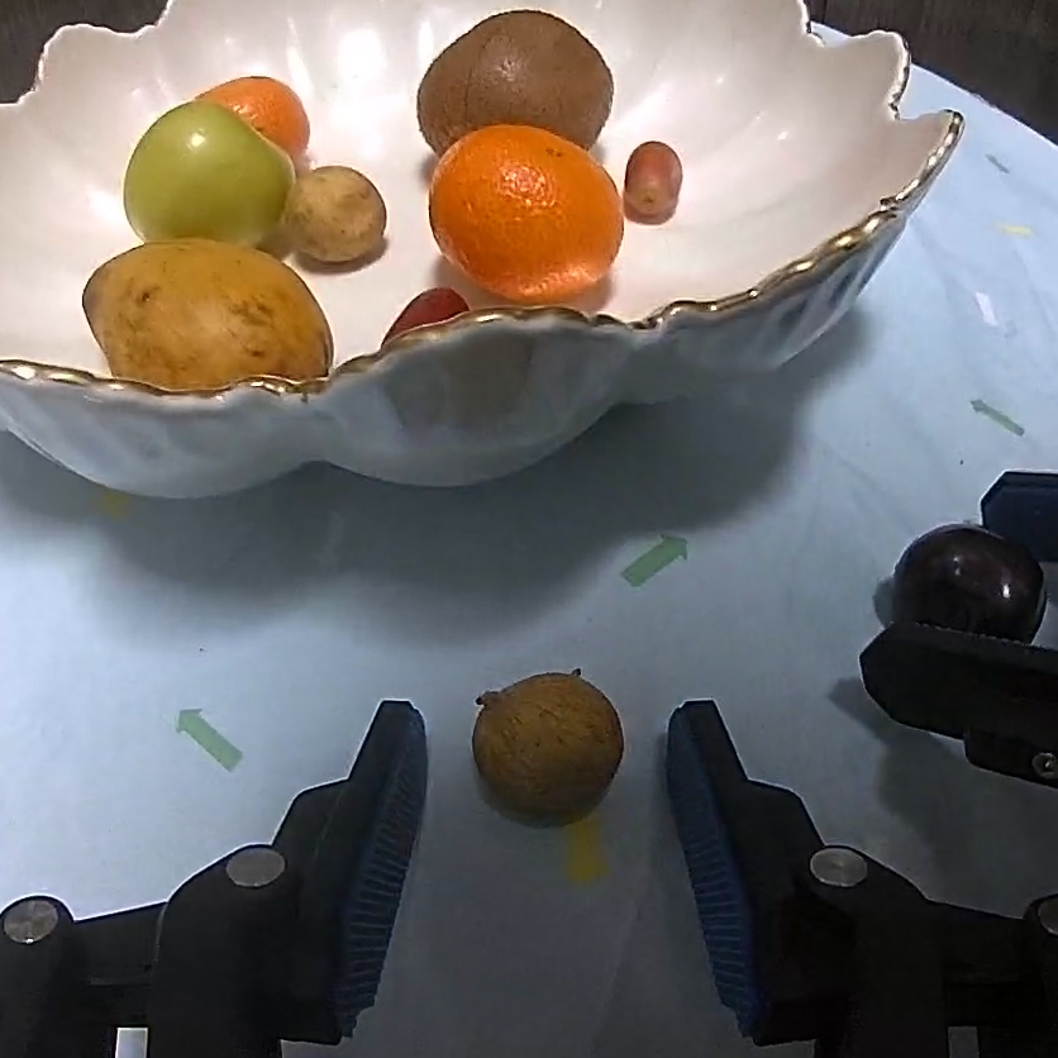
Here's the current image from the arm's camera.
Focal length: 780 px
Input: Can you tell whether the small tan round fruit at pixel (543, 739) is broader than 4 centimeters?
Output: no
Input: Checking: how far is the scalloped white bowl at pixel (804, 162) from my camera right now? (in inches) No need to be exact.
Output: around 8 inches
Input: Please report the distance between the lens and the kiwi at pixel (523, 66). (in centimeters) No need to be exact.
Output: around 19 centimeters
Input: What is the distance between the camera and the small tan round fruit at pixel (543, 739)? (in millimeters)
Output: around 109 millimeters
